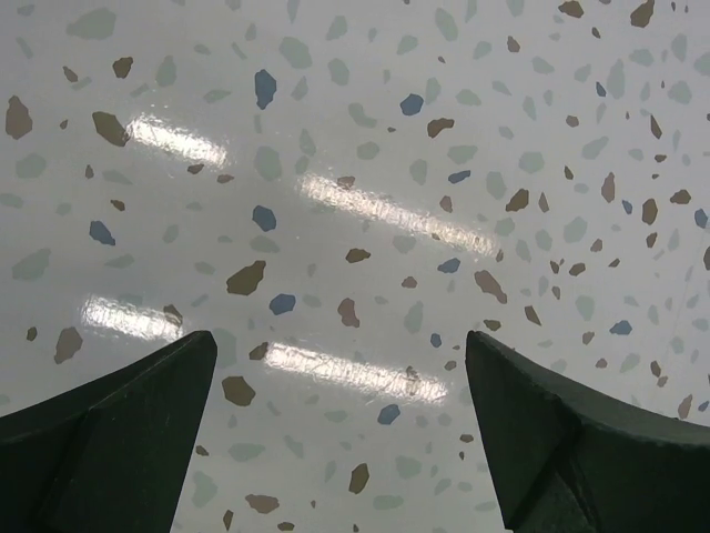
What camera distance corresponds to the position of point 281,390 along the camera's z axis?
0.26 meters

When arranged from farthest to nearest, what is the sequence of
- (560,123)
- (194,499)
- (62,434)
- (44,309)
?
(560,123)
(194,499)
(44,309)
(62,434)

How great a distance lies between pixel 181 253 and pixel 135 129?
7.1 cm

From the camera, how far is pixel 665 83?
1.018 feet

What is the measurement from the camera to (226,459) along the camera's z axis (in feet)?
0.84

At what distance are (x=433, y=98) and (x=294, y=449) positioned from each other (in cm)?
23.4

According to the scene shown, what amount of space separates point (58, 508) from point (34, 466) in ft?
0.03

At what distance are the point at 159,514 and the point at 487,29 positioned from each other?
0.992ft

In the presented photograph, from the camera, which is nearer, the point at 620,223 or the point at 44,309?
the point at 44,309

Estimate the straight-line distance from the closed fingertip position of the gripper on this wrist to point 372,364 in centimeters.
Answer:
13.1

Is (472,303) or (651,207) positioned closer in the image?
(472,303)

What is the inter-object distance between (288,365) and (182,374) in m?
0.14

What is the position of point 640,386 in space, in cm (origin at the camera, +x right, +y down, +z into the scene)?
(21.3, 8.9, 32.7)

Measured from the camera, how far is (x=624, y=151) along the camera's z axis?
1.006 feet

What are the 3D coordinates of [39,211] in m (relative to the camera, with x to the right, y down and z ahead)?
(-0.169, -0.031, 0.223)

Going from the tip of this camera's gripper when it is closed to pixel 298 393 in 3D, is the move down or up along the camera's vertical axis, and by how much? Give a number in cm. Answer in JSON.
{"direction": "down", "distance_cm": 5.1}

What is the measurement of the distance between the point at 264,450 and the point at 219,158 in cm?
17.5

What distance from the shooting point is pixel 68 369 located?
0.762 feet

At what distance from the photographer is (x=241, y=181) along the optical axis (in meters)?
0.25

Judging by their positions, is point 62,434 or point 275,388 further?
point 275,388

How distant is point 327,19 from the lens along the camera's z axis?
250 mm

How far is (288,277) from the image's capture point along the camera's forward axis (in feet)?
0.84

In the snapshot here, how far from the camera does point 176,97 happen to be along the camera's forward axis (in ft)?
0.77

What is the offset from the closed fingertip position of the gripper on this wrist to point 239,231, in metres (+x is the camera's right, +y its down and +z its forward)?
(-0.062, -0.046, 0.100)

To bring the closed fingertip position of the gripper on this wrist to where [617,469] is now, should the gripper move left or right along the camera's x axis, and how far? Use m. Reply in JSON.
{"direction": "right", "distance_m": 0.046}

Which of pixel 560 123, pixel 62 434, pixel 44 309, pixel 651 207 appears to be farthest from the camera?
pixel 651 207

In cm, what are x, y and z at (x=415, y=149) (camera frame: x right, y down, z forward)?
(3.3, -7.5, 26.9)
